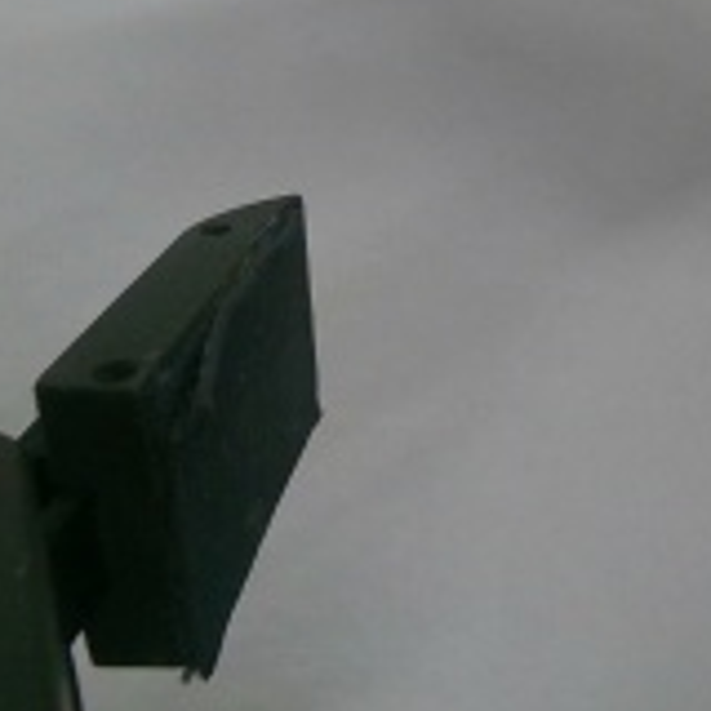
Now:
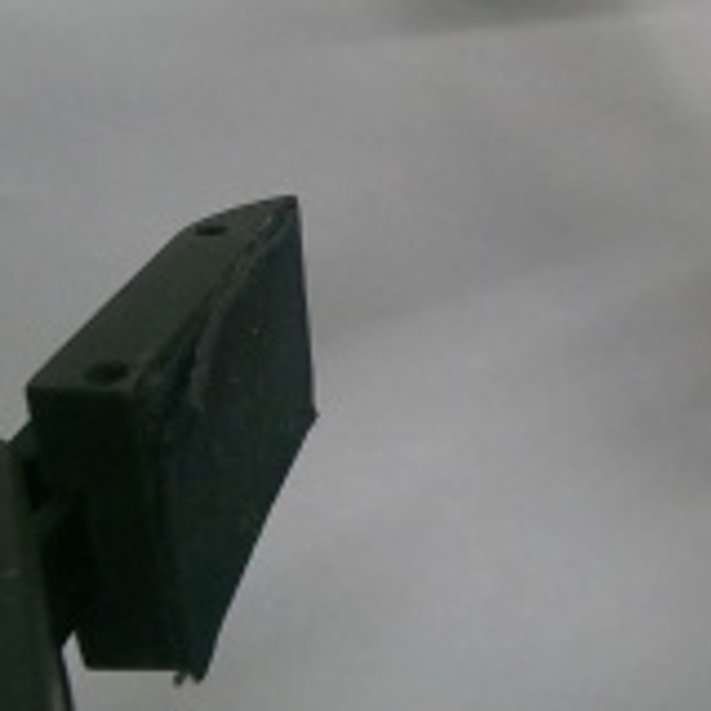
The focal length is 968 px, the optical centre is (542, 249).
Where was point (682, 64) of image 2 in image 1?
out of view
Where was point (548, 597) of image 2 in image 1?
[572, 437]
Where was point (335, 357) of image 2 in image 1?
[319, 224]
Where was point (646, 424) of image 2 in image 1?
[654, 260]
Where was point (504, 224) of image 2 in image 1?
[480, 77]
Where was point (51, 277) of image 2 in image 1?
[6, 173]
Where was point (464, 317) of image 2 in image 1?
[449, 173]
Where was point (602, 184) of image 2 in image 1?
[578, 28]
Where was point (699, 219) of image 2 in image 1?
[686, 55]
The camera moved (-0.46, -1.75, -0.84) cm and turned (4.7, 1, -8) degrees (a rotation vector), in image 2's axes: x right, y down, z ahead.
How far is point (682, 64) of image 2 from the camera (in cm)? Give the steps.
Match in image 1: out of view, so can't triangulate
Estimated depth ≈ 31.8 cm
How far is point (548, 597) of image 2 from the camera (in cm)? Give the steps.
Match in image 1: (572, 437)
Lens distortion: small
With the camera's turn undone = (572, 437) rotated by (-4.7, -1, 8) degrees = (523, 522)
Shift in y = 522 - 597 = -75 px
Pixels from centre = 522 - 249 = 273 px
Depth = (focal length · move down - pixels from centre · move ahead) / shift = (968 · (-1.75) - 273 · (-0.84)) / (-75) = (-1694 - (-229.32)) / (-75) = -1464.68 / (-75) = 19.5 cm
